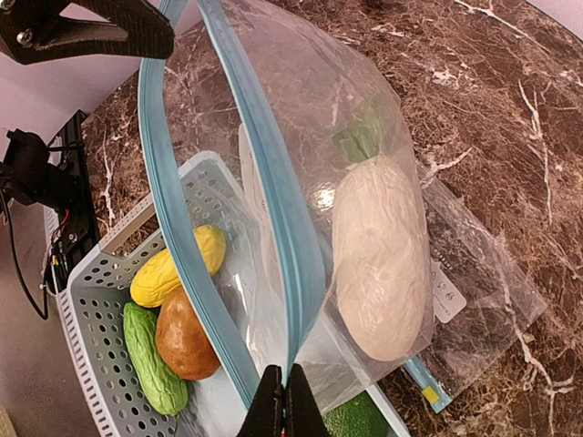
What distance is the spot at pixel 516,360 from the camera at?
About 19.3 centimetres from the camera.
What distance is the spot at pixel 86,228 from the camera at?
About 38.1 centimetres from the camera.
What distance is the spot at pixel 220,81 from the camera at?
About 39.4 centimetres from the camera.
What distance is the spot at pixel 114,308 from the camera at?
About 29.6 centimetres from the camera.
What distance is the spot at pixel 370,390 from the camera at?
About 15.6 centimetres from the camera.
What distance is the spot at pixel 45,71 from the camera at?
About 42.0 centimetres from the camera.
